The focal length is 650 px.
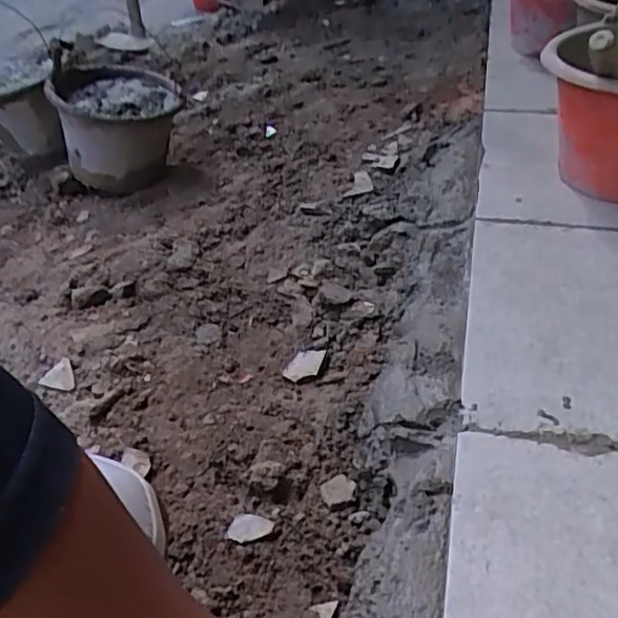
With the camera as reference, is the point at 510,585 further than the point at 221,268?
No

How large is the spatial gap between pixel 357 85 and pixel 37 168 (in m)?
0.79

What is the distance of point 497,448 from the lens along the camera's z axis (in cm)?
65.1

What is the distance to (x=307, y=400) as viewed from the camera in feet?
2.77

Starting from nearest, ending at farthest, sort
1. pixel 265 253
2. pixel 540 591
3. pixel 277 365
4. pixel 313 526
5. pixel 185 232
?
pixel 540 591 < pixel 313 526 < pixel 277 365 < pixel 265 253 < pixel 185 232

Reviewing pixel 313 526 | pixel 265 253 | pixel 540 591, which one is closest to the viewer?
pixel 540 591

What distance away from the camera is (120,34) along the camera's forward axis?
2.36 meters

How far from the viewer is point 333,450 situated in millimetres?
765

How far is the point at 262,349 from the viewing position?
3.087 ft

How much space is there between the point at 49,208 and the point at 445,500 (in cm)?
111.6

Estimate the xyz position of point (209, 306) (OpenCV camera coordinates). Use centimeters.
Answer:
(-15.2, -0.4, 100.3)

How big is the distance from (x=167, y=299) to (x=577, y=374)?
0.61 meters

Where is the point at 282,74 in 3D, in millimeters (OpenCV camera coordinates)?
(-72, -633, 1760)

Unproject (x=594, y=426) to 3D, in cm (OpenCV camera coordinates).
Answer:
(28.8, 11.8, 66.0)

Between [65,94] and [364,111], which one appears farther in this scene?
[364,111]

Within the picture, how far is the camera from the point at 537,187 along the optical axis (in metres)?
1.04

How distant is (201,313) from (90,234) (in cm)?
41.5

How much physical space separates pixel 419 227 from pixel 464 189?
3.98 inches

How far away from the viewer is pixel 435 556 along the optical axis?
0.56m

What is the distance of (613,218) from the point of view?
971 mm

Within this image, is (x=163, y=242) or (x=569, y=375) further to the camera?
(x=163, y=242)

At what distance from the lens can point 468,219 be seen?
97.8 centimetres

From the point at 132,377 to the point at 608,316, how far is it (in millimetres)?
616
